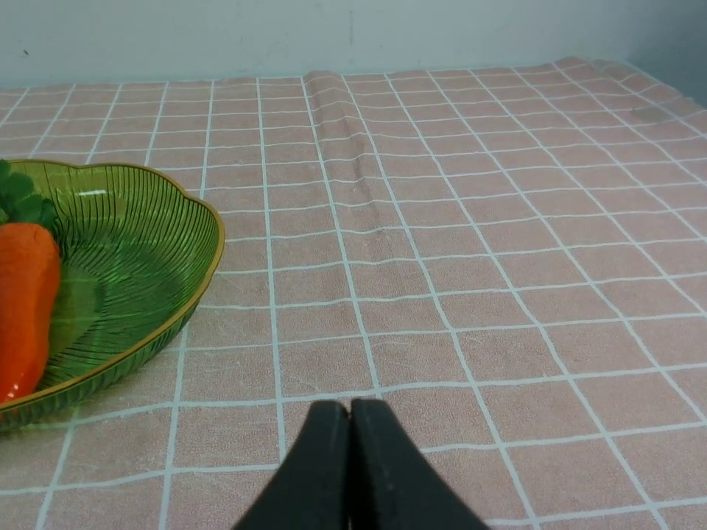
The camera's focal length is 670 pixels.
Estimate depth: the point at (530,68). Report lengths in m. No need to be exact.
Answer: ~0.77 m
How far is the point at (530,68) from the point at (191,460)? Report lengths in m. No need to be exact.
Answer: ~0.63 m
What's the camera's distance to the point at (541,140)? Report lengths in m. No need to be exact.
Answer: ~0.59 m
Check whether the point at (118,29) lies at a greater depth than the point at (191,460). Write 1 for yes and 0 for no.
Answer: 1
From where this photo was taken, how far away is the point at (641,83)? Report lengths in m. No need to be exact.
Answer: ~0.72 m
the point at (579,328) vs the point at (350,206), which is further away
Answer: the point at (350,206)
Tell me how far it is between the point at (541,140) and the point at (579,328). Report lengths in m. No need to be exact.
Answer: ~0.27 m
